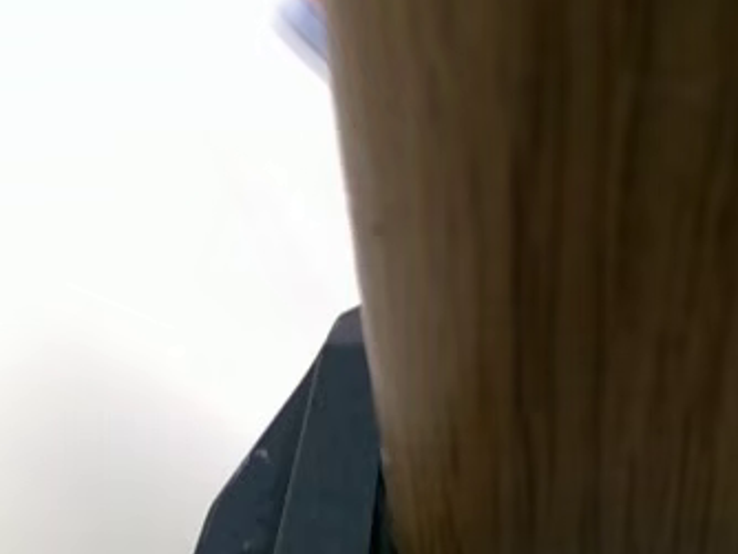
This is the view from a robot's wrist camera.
From the camera, how far is point column 586, row 228? 4.4 cm
For the log: distance between point column 655, row 3 and point column 586, row 228? 1.2 cm
Is point column 666, row 133 in front of point column 248, row 469, as seen from the camera? yes
Taking depth into account, what's the distance between point column 630, row 29 and point column 538, row 107? 0.6 cm
Is the distance from the camera to point column 655, row 3 greater than the distance to point column 283, row 552? no
If I'm looking through this camera, how far away is point column 630, row 29? 3.9 cm
Tell me the distance between the camera and point column 538, row 107. 4.1 cm
